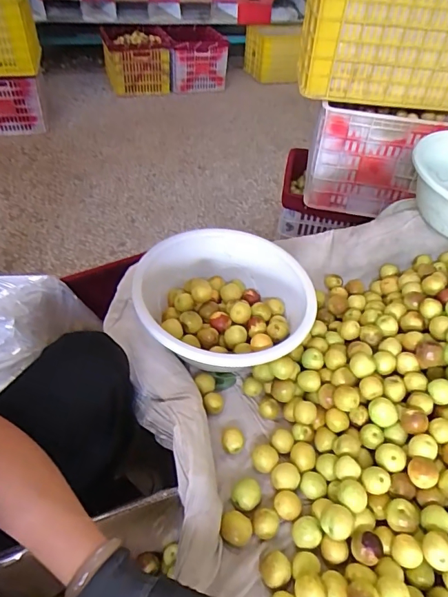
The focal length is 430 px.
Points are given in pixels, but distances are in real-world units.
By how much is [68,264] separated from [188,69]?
1.732 meters

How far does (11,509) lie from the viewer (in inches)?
15.60

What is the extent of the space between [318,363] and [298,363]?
0.031m

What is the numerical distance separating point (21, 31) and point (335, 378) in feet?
6.926

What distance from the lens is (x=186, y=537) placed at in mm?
455

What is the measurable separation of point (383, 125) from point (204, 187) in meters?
0.929

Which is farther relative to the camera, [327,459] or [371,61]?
[371,61]

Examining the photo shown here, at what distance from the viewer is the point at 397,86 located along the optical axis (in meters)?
1.053

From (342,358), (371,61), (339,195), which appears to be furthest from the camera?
(339,195)

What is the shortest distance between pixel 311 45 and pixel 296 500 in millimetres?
989

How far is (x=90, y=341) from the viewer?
543 millimetres

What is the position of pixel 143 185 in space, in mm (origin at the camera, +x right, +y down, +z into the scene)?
(-346, -482, 1823)

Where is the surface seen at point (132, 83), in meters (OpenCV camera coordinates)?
(-0.545, -1.285, 2.545)

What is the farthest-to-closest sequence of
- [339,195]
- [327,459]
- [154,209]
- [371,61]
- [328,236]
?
[154,209], [339,195], [371,61], [328,236], [327,459]

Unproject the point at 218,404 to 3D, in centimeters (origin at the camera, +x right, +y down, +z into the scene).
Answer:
(-0.8, 15.4, 62.1)

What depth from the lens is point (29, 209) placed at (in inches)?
65.58

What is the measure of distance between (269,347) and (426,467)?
0.244m

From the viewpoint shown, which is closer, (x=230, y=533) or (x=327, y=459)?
(x=230, y=533)

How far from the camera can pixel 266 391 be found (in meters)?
0.651

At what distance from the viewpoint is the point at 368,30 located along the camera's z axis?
0.991m

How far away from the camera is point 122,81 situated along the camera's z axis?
256.4cm

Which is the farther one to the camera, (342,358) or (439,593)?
(342,358)

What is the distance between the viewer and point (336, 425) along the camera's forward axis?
0.590 meters
